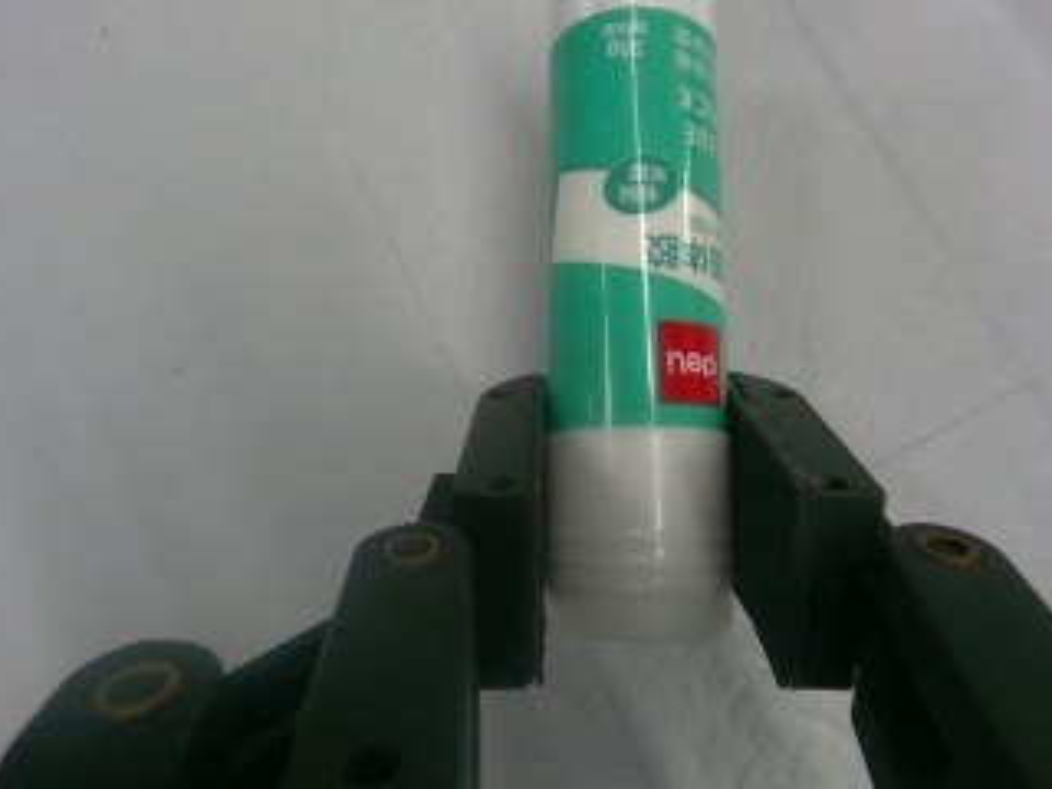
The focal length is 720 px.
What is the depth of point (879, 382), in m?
0.13
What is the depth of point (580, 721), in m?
0.12
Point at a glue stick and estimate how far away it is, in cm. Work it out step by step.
Position in the image: (636, 340)
Opposite edges: (550, 320), (721, 320)
Span in the image = 721 − 550 = 171 px
Physical span ≈ 1.9 cm
Depth = focal length × physical span ÷ span in the image = 720 × 1.9 ÷ 171 = 8.0 cm
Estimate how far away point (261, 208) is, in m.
0.14
